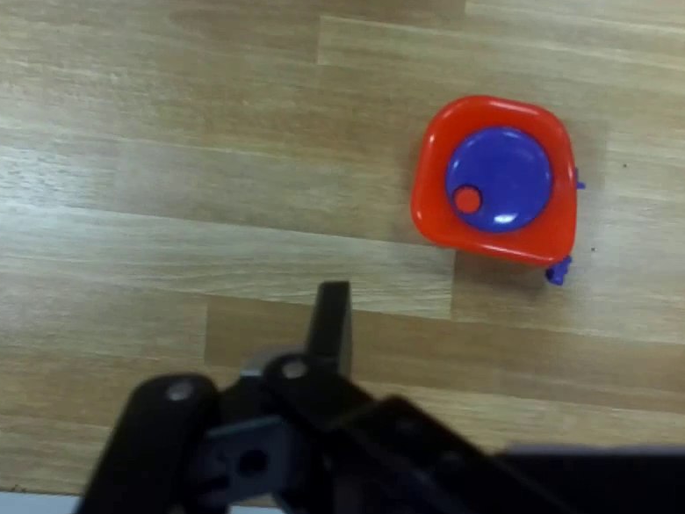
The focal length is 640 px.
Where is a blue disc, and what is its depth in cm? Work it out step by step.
Location: (500, 166)
Endpoints: (445, 180), (551, 180)
Apparent size = 551 - 445 = 106 px
Actual size ≈ 3.4 cm
Distance = focal length * actual size / apparent size = 640 * 3.4 / 106 = 20.5 cm
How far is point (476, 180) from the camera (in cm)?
20.6
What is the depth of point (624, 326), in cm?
24.5
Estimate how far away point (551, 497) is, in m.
0.08
